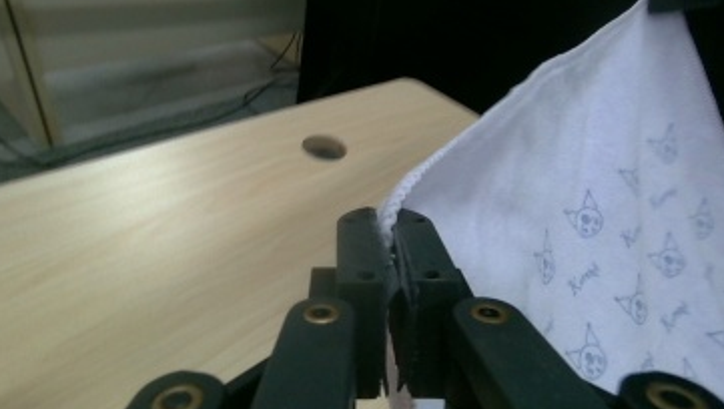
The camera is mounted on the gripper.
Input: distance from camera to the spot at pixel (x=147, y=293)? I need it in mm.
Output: About 294mm
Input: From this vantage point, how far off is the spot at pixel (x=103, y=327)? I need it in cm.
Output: About 26.8cm
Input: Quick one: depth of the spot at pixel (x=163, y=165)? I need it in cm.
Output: About 39.9cm
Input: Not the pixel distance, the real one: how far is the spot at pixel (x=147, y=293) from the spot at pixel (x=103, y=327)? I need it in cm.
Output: About 3.5cm
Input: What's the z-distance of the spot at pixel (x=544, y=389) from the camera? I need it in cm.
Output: About 5.5cm
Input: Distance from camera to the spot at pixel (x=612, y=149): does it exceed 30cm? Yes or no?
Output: No
